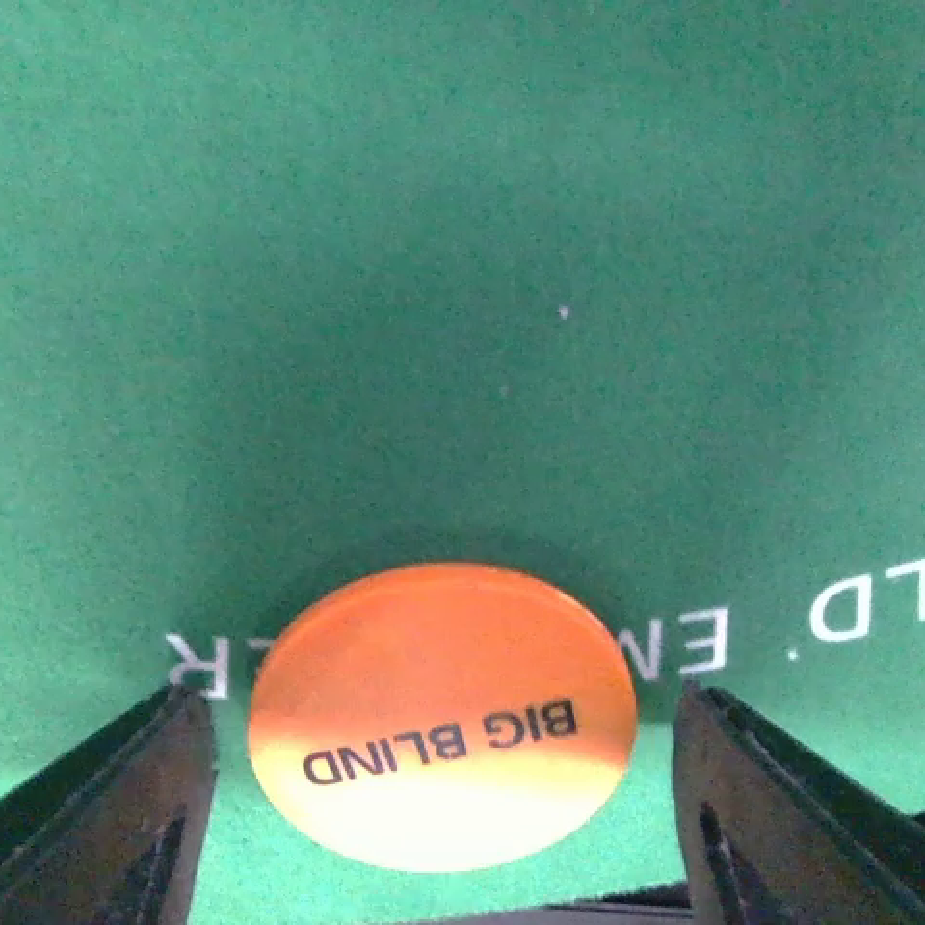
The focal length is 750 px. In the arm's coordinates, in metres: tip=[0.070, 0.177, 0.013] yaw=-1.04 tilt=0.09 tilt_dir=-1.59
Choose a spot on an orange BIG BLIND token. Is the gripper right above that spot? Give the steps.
Orange BIG BLIND token: at (442, 727)
Where the gripper would land: (444, 733)
Error right in the image ≈ -0.001 m
Error up in the image ≈ 0.003 m
Image right, in the arm's axes = (cos(yaw), sin(yaw)) = (cos(-1.04), sin(-1.04)) = (0.506, -0.862)
Image up, in the arm's axes = (-sin(yaw), cos(yaw)) = (0.862, 0.506)
Move = error right * image right + error up * image up = -0.001 * (0.506, -0.862) + 0.003 * (0.862, 0.506) = (0.002, 0.002) m
Target = tip + move = (0.070, 0.177) + (0.002, 0.002) = (0.072, 0.179) m
Distance to move = sqrt(0.002^2 + 0.002^2) = 0.003 m
Lined up (within 0.02 m)? 0.003 < 0.02, so yes
